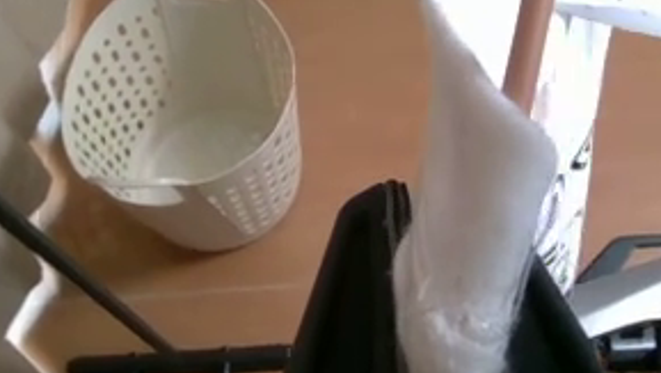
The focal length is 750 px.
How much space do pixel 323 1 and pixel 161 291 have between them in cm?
70.1

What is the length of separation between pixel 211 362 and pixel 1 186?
463mm

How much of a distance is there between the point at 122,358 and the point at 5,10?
2.082 feet

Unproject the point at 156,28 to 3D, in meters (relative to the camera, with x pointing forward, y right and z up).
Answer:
(1.315, -0.299, 0.271)

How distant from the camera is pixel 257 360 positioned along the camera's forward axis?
127.1cm

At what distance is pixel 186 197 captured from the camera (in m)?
1.11

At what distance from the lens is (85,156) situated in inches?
47.52

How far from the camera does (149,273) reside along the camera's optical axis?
4.556 ft

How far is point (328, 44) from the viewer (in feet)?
5.11

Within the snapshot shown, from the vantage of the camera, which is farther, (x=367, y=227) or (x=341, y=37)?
(x=341, y=37)

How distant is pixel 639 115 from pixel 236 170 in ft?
2.55

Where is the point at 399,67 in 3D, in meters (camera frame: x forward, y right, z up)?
(1.510, 0.139, 0.238)

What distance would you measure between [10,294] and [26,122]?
0.32m

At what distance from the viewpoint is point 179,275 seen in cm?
138.0

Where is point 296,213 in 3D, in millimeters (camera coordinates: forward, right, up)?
(1404, -64, -54)

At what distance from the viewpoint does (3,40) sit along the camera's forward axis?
51.86 inches

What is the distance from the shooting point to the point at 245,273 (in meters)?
1.37

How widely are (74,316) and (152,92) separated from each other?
434mm

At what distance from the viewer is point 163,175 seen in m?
1.44
